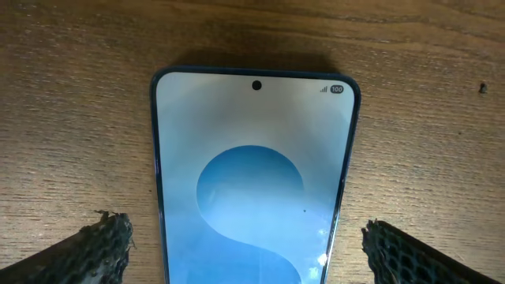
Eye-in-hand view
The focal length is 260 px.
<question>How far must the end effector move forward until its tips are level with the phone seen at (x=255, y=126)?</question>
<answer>Roughly 1.8 centimeters ahead of the tips.</answer>
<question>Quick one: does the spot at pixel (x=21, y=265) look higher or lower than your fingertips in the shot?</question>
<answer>The spot at pixel (x=21, y=265) is lower in the shot.</answer>
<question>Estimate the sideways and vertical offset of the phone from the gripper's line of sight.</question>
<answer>Just 0.2 centimeters to the right and 3.5 centimeters up.</answer>
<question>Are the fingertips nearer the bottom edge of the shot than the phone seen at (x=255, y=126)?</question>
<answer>Yes.</answer>
